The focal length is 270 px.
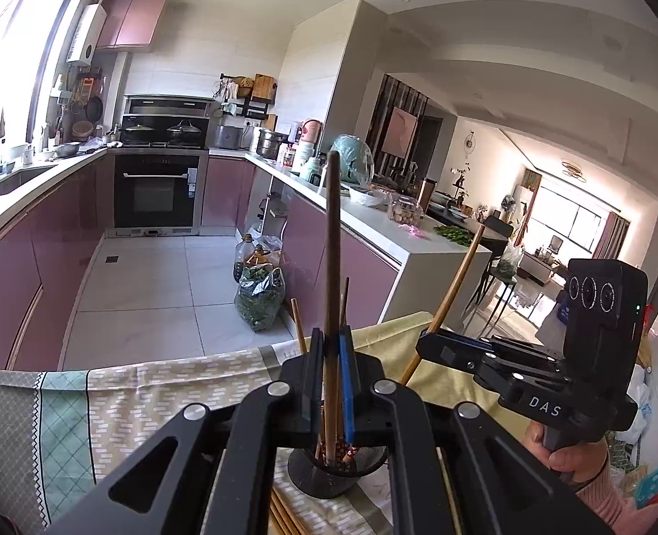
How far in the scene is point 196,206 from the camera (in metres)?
2.145

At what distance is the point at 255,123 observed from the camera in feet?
8.128

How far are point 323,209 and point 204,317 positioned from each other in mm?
919

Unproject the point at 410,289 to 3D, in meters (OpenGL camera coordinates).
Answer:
(0.260, -0.069, -0.842)

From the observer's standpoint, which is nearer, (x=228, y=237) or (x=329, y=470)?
(x=329, y=470)

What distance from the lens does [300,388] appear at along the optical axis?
0.084m

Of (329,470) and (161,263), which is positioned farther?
(161,263)

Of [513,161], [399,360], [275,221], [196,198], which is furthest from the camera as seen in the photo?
[513,161]

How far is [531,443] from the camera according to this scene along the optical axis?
135 mm

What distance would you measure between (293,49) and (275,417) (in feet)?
9.895

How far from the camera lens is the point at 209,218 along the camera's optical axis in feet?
7.449

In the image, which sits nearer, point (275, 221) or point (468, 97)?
point (275, 221)

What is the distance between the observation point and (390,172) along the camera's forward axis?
143.41 inches

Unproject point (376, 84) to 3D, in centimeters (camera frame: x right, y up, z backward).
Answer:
(61.0, 237.0, -291.9)

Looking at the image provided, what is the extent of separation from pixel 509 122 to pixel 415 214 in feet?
12.570

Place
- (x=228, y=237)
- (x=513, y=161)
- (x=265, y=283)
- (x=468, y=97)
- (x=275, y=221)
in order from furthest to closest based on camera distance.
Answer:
1. (x=513, y=161)
2. (x=468, y=97)
3. (x=228, y=237)
4. (x=275, y=221)
5. (x=265, y=283)

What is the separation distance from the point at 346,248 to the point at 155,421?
33.95 inches

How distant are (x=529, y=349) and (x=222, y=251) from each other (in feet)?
7.407

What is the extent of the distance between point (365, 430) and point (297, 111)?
2392 millimetres

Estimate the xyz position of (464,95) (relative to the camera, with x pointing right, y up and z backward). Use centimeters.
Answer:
(195.6, 247.6, -299.4)

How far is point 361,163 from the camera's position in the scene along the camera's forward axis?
5.454 ft

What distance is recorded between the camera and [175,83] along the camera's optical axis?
1.851 metres

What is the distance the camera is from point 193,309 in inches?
57.57
